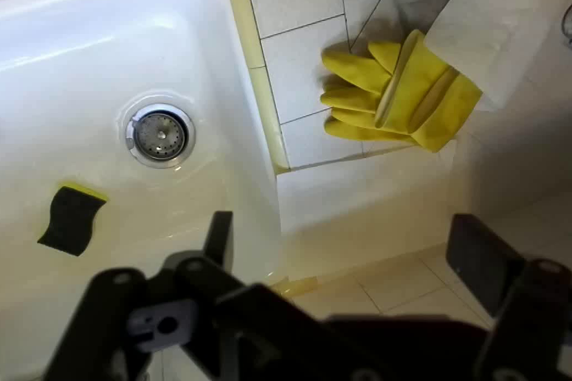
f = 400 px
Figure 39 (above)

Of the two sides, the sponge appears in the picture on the left.
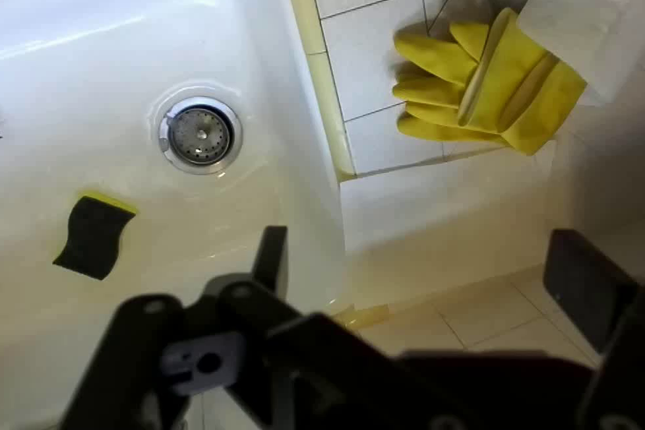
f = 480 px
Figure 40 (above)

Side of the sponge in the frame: left.
